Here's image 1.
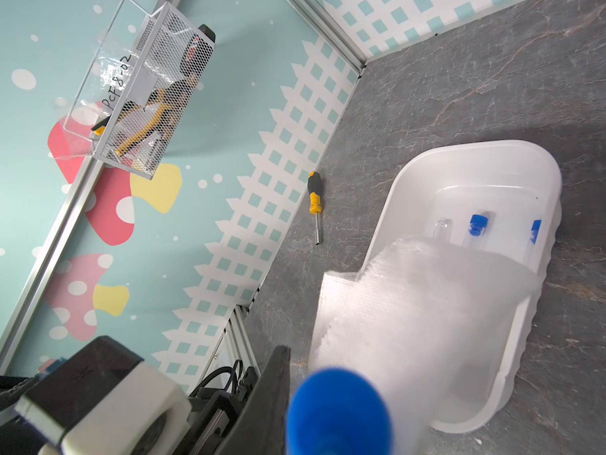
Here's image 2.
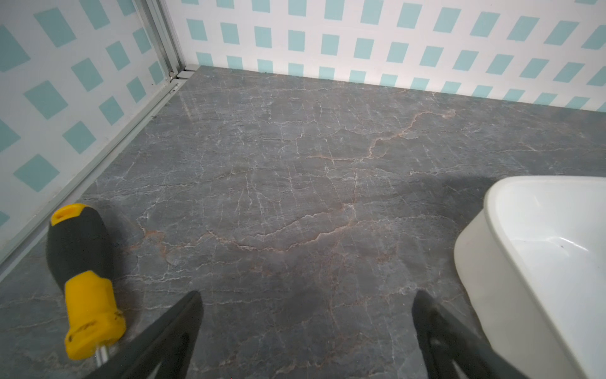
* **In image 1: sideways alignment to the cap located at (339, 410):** right: 0.7 cm
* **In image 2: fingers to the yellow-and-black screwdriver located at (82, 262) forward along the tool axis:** 4.3 cm
